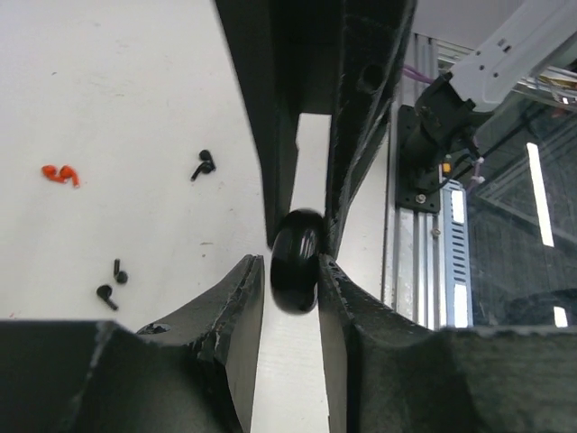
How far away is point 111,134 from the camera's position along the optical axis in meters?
0.483

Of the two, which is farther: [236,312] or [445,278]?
[445,278]

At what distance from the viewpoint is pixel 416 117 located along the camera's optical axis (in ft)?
1.954

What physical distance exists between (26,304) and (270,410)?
0.947 feet

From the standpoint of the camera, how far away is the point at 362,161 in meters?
0.176

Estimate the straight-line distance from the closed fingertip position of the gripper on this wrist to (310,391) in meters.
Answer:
0.303

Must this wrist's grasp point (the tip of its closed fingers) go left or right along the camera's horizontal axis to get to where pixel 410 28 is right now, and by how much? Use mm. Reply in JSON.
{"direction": "right", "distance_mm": 45}

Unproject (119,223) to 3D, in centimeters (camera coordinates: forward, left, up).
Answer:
(43.4, 20.9, -0.4)

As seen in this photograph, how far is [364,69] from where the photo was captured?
120 mm

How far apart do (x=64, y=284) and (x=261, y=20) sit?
39.4cm

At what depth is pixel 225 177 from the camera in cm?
48.8

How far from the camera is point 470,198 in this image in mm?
560

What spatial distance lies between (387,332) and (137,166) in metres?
0.467

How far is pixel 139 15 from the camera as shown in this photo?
586mm

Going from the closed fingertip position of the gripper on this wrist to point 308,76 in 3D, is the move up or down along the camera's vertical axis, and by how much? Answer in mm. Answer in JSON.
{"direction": "up", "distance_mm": 83}

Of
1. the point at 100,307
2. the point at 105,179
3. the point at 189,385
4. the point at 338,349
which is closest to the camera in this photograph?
the point at 189,385

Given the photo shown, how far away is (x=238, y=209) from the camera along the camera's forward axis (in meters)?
0.472

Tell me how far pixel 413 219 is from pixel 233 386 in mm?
476

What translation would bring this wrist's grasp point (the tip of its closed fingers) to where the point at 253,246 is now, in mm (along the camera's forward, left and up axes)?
(305, 45, -16)

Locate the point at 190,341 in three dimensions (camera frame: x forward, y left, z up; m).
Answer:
(0.060, 0.017, -0.021)

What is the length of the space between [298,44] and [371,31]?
40 millimetres

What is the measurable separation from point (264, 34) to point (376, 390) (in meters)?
0.112

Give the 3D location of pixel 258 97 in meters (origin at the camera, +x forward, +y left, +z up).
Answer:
(0.133, 0.012, 0.046)

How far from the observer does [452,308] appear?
18.56 inches

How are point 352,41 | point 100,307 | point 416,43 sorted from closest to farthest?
point 352,41 < point 100,307 < point 416,43

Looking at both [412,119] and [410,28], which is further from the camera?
[412,119]

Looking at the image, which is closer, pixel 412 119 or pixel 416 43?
pixel 412 119
